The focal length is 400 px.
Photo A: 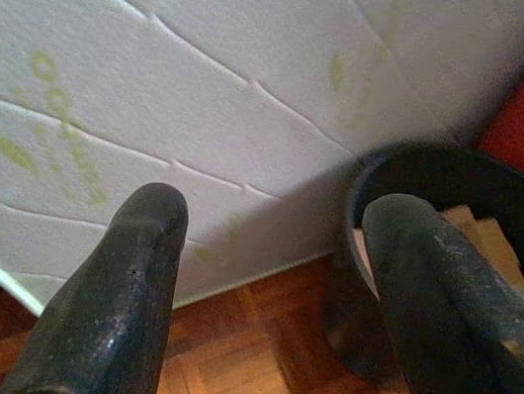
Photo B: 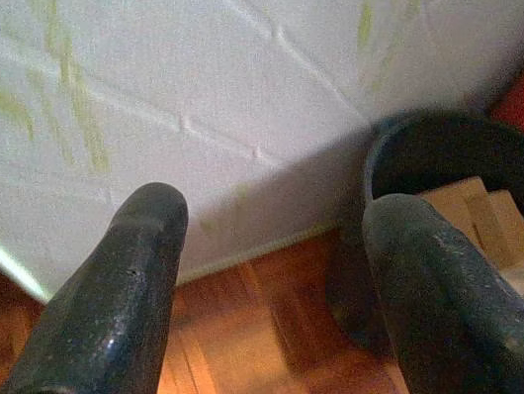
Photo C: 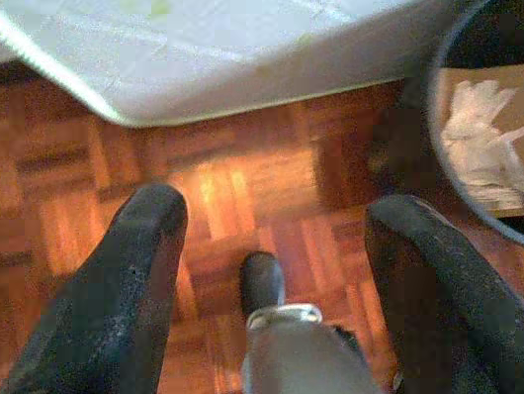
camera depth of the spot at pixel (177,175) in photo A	15 inches.
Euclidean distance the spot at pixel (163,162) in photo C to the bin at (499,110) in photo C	19 inches.
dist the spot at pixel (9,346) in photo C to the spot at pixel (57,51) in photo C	21 inches.
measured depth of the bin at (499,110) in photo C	20 inches.
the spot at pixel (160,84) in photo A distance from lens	11 inches.
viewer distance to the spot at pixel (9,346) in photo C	25 inches.
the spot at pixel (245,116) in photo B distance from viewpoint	15 inches.
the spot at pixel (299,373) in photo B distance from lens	24 inches.
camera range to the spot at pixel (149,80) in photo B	12 inches.
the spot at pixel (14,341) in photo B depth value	22 inches.
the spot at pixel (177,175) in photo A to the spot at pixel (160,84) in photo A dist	4 inches.
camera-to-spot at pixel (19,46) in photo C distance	12 inches.
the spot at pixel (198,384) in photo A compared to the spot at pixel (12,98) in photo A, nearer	The spot at pixel (12,98) in photo A.
